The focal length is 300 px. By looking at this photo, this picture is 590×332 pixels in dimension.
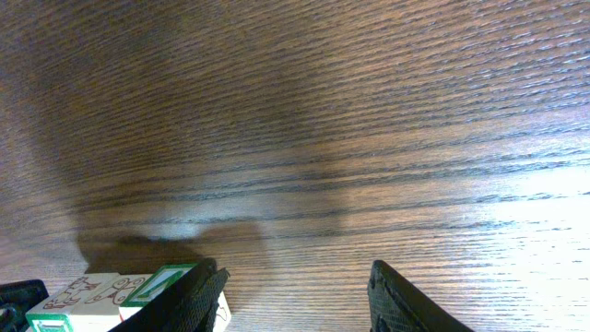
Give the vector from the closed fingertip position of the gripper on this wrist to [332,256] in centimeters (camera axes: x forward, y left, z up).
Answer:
(2.5, -1.6, -0.2)

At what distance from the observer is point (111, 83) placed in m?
0.126

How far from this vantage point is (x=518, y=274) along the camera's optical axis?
102 mm

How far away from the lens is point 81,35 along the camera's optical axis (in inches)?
4.87

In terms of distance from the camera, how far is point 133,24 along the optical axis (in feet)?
0.380

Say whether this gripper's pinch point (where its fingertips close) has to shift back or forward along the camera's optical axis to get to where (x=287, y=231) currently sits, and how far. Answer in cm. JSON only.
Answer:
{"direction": "forward", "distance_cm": 2.8}

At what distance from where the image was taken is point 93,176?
0.144 m

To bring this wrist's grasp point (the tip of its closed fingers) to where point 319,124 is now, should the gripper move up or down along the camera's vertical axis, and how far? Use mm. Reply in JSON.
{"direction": "up", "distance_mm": 49}

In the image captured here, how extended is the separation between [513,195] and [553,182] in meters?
0.011

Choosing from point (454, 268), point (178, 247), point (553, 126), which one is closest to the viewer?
point (553, 126)

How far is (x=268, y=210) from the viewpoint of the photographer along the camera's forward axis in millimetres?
122

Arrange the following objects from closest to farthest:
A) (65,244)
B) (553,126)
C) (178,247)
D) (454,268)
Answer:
(553,126), (454,268), (178,247), (65,244)

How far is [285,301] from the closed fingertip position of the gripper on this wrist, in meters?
0.047

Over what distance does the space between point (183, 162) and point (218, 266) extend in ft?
0.168

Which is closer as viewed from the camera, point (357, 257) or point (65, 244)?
point (357, 257)

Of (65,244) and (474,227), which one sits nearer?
(474,227)

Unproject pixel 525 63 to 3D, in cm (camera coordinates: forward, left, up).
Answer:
(8.5, -6.7, 2.9)

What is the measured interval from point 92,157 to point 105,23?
61mm

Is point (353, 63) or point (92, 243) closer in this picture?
point (353, 63)

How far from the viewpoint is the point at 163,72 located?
0.387 feet

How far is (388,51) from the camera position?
0.094m

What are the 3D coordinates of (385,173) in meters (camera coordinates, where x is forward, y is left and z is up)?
(0.105, -0.033, -0.003)

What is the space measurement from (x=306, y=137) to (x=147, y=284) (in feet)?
0.314

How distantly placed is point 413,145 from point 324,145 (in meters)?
0.030

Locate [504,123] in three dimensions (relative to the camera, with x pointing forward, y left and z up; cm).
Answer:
(9.1, -6.5, 1.3)

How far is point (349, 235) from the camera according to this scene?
11.5 cm
